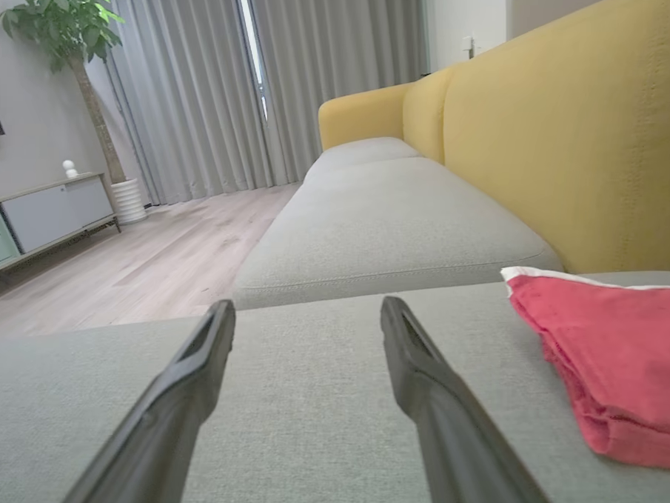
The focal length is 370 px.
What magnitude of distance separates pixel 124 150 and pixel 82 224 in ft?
4.386

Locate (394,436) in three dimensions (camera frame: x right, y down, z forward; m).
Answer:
(0.038, 0.117, 0.226)

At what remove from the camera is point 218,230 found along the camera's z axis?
7.708 ft

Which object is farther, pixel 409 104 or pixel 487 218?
pixel 409 104

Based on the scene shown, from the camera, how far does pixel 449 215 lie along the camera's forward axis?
28.47 inches

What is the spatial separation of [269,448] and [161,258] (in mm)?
1993

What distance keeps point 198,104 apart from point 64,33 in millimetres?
1140

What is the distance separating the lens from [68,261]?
225.3cm

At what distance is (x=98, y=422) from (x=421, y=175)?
1.033 meters

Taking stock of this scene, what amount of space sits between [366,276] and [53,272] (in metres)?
2.311

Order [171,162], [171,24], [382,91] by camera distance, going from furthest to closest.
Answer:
[171,162]
[171,24]
[382,91]

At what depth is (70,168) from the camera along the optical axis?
8.560ft

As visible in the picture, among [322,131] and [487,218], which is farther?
[322,131]

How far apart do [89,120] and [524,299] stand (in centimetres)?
376.6

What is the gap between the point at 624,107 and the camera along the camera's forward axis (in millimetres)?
481

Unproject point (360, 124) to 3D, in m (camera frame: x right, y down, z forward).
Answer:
(0.175, -0.884, 2.665)

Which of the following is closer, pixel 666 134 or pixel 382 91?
pixel 666 134

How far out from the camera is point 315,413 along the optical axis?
0.250 metres

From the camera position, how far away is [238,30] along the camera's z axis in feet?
10.673

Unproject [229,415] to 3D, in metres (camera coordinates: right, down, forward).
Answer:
(-0.079, 0.122, 0.257)

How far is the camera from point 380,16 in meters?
3.184

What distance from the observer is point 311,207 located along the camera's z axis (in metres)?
0.944

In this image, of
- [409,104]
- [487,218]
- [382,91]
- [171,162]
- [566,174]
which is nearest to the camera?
[566,174]
